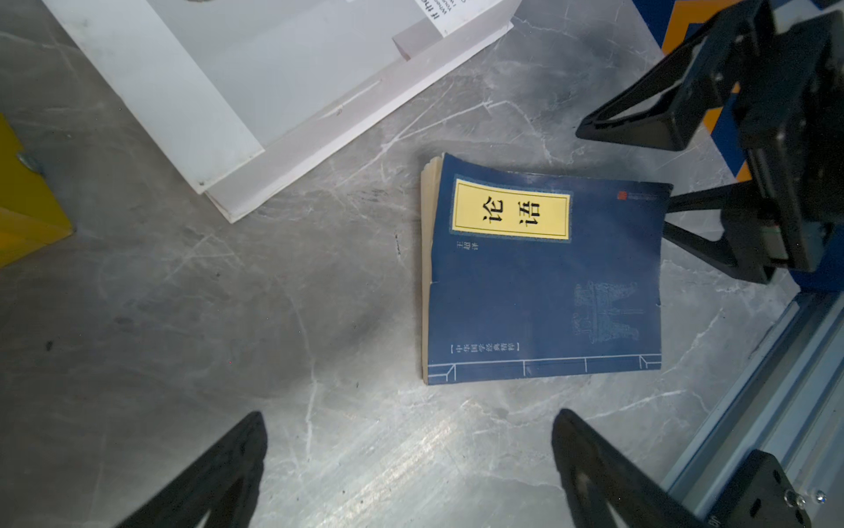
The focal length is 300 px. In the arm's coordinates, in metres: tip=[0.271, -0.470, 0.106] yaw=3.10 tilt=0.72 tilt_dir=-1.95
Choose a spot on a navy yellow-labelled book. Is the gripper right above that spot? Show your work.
Navy yellow-labelled book: pixel (543, 283)
Spot straight below the gripper: (367, 382)
Error right in the picture ≈ 0.117 m
Error up in the picture ≈ 0.056 m
Picture right, in the arm's axes = (cos(yaw), sin(yaw)) = (cos(3.10), sin(3.10)) = (-0.999, 0.042)
Picture up, in the arm's axes = (-sin(yaw), cos(yaw)) = (-0.042, -0.999)
Move = error right · picture right + error up · picture up = 0.117 · (-0.999, 0.042) + 0.056 · (-0.042, -0.999) = (-0.119, -0.051) m
New position = tip + move = (0.271, -0.470) + (-0.119, -0.051) = (0.152, -0.521) m
Distance to move = √((-0.119)² + (-0.051)²) = 0.129 m
Lined up (within 0.02 m)? 0.129 ≥ 0.02, so no
